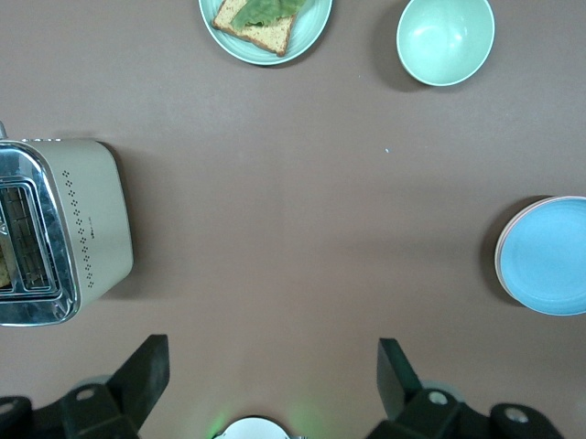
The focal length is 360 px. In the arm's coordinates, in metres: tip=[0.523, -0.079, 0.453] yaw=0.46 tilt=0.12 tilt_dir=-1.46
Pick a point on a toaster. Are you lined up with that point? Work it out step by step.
Toaster: at (66, 244)
Going straight down, the gripper lands at: (300, 207)
Offset right in the picture: about -0.300 m
Offset up in the picture: about -0.017 m
Picture right, in the arm's axes = (cos(yaw), sin(yaw)) = (cos(0.46), sin(0.46)) = (0.896, 0.444)
Picture up, in the arm's axes = (-sin(yaw), cos(yaw)) = (-0.444, 0.896)
Move = offset right * picture right + offset up * picture up = -0.300 * (0.896, 0.444) + (-0.017) * (-0.444, 0.896) = (-0.261, -0.148) m
Target = tip + move = (0.523, -0.079) + (-0.261, -0.148) = (0.262, -0.227) m
Distance to move = sqrt((-0.261)^2 + (-0.148)^2) = 0.300 m
Lined up (within 0.02 m)? 0.300 >= 0.02, so no
